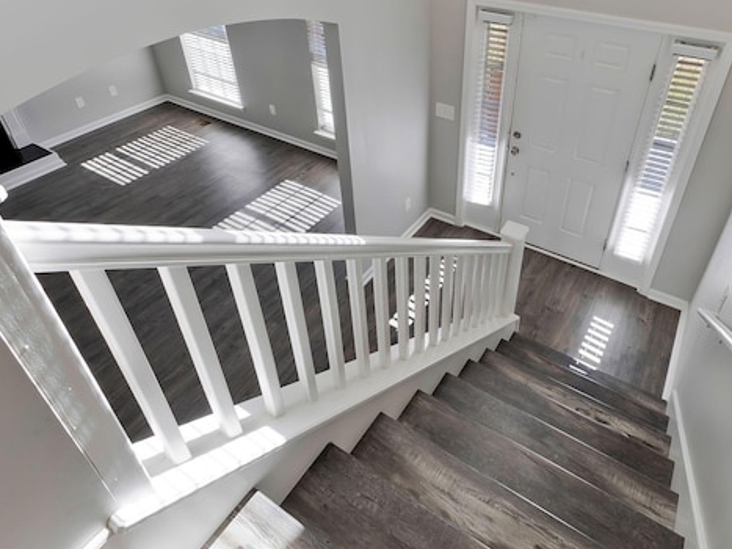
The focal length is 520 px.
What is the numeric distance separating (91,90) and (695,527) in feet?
23.3

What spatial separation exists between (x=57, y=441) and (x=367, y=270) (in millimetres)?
3400

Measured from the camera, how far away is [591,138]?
3.79 metres

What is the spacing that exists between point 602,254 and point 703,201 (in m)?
0.93

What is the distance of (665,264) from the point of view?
12.8 feet

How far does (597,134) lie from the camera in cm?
374

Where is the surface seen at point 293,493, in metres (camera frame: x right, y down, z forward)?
(-0.20, 0.62, 1.49)

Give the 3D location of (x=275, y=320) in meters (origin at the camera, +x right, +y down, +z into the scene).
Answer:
(-0.68, 0.35, 3.97)

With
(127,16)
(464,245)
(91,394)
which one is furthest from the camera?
(464,245)

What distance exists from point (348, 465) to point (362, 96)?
2590 mm

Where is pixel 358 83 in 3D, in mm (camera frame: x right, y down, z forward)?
(-45, -1244, 3366)

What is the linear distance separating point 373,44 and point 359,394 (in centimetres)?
253

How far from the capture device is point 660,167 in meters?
3.59

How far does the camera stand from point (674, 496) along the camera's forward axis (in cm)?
201

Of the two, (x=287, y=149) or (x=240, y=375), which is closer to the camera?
(x=240, y=375)

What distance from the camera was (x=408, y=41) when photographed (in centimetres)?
374

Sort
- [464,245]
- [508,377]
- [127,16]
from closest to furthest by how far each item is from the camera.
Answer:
[127,16], [464,245], [508,377]

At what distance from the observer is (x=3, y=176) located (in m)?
5.59

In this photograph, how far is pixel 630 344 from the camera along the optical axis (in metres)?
3.80

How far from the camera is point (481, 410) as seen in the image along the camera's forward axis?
7.92ft

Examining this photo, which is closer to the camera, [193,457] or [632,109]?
[193,457]

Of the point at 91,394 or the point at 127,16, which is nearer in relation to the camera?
the point at 91,394

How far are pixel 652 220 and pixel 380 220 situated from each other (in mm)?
2123
